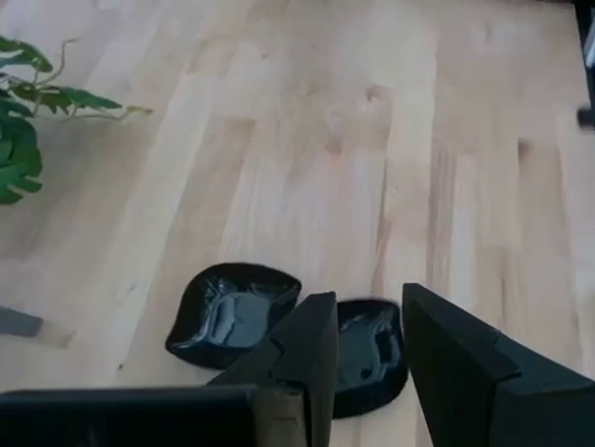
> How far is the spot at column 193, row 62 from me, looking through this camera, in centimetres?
46.2
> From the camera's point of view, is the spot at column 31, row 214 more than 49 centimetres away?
No
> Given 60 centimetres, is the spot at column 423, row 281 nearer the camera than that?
Yes
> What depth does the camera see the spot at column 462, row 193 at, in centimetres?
39.1
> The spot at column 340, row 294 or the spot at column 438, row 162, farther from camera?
spot at column 438, row 162
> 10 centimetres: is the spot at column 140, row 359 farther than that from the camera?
Yes
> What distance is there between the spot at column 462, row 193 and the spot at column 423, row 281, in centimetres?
10.5
